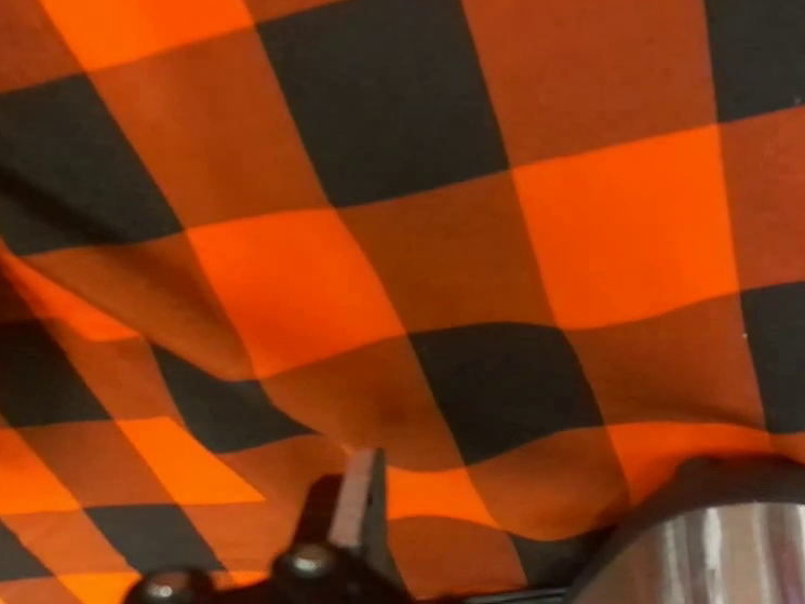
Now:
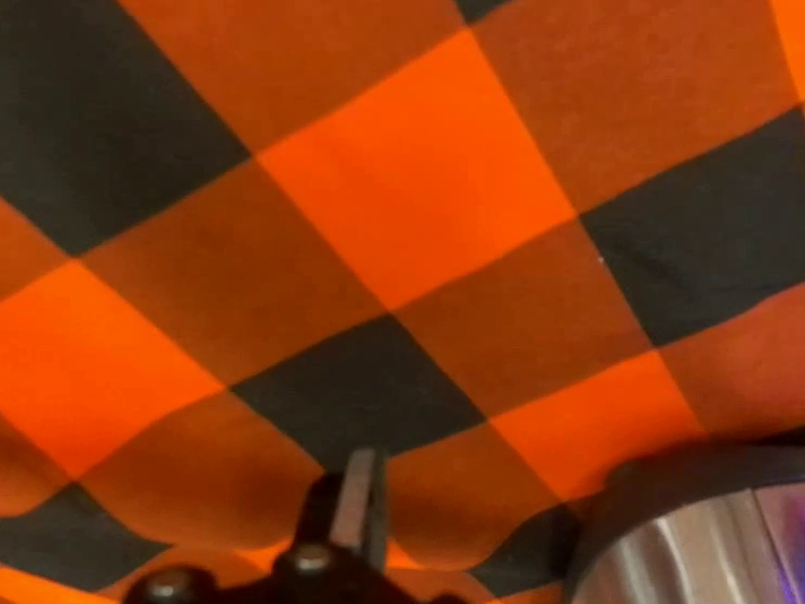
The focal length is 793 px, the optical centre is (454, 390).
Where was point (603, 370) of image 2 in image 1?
[708, 422]
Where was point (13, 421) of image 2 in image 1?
[222, 312]
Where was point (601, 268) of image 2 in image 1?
[741, 339]
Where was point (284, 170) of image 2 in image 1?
[528, 188]
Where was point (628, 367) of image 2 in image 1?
[734, 426]
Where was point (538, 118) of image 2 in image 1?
[740, 209]
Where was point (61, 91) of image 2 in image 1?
[392, 80]
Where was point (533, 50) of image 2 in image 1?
[758, 159]
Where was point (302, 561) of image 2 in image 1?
on the gripper
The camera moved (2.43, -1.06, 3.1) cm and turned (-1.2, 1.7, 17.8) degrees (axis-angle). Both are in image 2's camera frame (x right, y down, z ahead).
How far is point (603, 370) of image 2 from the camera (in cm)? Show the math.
Match in image 1: (708, 422)
Lens distortion: small
Without the rotation = (708, 422) rotated by (1.2, -1.7, -17.8) degrees = (678, 331)
Disparity in x = 678 - 603 = 75 px
Pixels from centre = 678 - 454 = 224 px
Depth = (focal length * move right - pixels from centre * move ahead) / disparity = (793 * 2.43 - 224 * 3.1) / 75 = (1926.99 - 694.4) / 75 = 1232.59 / 75 = 16.4 cm
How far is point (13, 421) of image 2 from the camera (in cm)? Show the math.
Match in image 1: (222, 312)
Lens distortion: small
Without the rotation = (222, 312) rotated by (1.2, -1.7, -17.8) degrees = (181, 374)
Disparity in x = 181 - 13 = 168 px
Pixels from centre = 181 - 454 = -273 px
Depth = (focal length * move right - pixels from centre * move ahead) / disparity = (793 * 2.43 - (-273) * 3.1) / 168 = (1926.99 - (-846.3)) / 168 = 2773.29 / 168 = 16.5 cm
